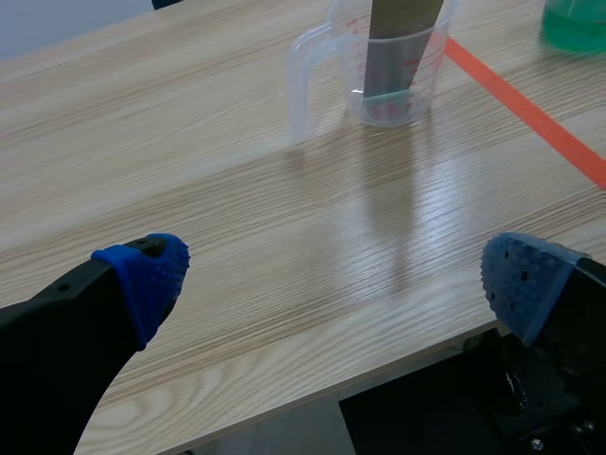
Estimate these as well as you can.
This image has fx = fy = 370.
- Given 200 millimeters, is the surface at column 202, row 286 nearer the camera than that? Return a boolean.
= false
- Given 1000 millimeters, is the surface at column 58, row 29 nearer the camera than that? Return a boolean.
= true
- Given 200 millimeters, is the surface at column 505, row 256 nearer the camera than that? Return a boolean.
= true
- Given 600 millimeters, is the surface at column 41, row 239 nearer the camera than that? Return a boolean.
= true
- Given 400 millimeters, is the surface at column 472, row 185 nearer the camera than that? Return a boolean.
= true
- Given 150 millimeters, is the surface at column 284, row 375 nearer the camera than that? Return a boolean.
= false
